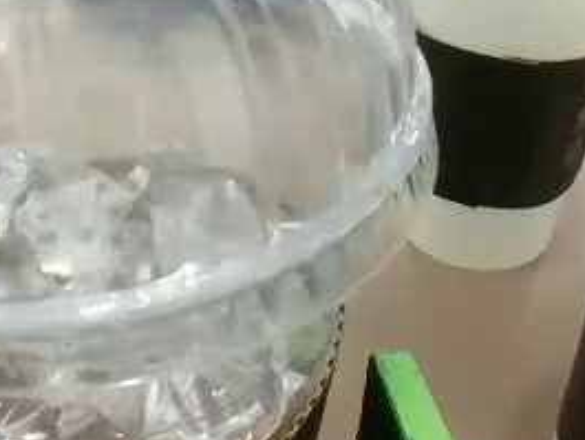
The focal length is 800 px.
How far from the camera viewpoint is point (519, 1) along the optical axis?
0.210 meters

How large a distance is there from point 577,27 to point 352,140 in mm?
161

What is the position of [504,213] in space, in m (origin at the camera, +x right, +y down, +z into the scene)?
(0.072, -0.001, 0.264)

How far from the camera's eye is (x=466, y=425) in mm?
233

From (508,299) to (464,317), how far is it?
19 mm

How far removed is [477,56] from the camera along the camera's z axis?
0.744 feet

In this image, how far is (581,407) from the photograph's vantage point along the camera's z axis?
0.552 feet

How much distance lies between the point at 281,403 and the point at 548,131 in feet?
0.552

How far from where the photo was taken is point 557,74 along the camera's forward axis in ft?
0.733

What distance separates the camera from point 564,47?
8.60 inches

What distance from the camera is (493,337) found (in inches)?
10.30

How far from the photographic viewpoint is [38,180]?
66mm

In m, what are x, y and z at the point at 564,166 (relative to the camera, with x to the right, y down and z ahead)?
(0.090, -0.016, 0.255)

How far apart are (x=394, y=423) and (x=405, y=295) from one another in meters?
0.160

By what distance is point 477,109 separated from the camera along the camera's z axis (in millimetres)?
237

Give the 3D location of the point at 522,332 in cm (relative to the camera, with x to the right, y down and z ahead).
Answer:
(7.8, 3.9, 26.2)
